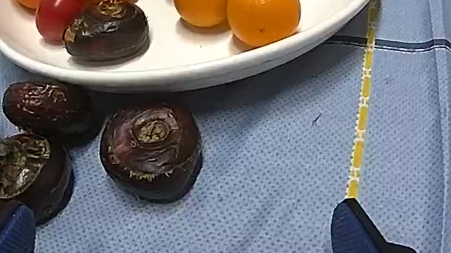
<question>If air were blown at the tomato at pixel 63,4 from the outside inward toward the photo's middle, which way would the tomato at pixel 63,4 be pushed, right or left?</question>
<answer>Right</answer>
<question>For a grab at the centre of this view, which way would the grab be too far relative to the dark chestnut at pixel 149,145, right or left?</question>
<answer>Right</answer>
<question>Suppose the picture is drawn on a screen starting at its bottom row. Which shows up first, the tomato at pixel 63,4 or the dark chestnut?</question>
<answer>The dark chestnut</answer>
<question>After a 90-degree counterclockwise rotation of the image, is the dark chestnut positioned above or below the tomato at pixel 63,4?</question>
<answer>Above</answer>
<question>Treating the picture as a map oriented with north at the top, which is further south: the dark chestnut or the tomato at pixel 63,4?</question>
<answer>The dark chestnut</answer>
